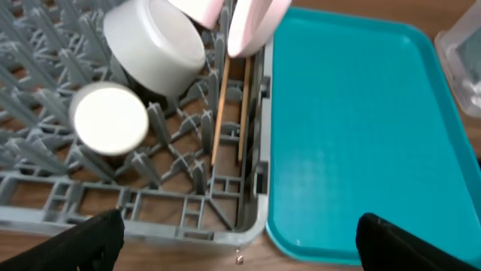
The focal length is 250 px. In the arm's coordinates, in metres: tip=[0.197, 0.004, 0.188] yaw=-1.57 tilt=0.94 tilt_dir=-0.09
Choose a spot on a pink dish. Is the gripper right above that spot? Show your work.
Pink dish: at (256, 10)
Where the gripper would land: (223, 240)
Error right in the image: about 0.034 m
Error up in the image: about 0.288 m
Image right, in the arm's axes = (cos(yaw), sin(yaw)) = (cos(-1.57), sin(-1.57)) = (0.001, -1.000)
Image up, in the arm's axes = (-sin(yaw), cos(yaw)) = (1.000, 0.001)
Move = error right * image right + error up * image up = 0.034 * (0.001, -1.000) + 0.288 * (1.000, 0.001) = (0.288, -0.034) m
Target = tip + move = (0.197, 0.004) + (0.288, -0.034) = (0.485, -0.030) m
Distance to move = sqrt(0.288^2 + (-0.034)^2) = 0.290 m
Lined up (within 0.02 m)? 0.290 >= 0.02, so no
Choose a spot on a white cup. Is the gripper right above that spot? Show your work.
White cup: at (154, 41)
Where the gripper would land: (223, 240)
Error right in the image: about -0.075 m
Error up in the image: about 0.175 m
Image right, in the arm's axes = (cos(yaw), sin(yaw)) = (cos(-1.57), sin(-1.57)) = (0.001, -1.000)
Image up, in the arm's axes = (-sin(yaw), cos(yaw)) = (1.000, 0.001)
Move = error right * image right + error up * image up = -0.075 * (0.001, -1.000) + 0.175 * (1.000, 0.001) = (0.175, 0.075) m
Target = tip + move = (0.197, 0.004) + (0.175, 0.075) = (0.372, 0.079) m
Distance to move = sqrt(0.175^2 + 0.075^2) = 0.190 m
Lined up (within 0.02 m)? 0.190 >= 0.02, so no
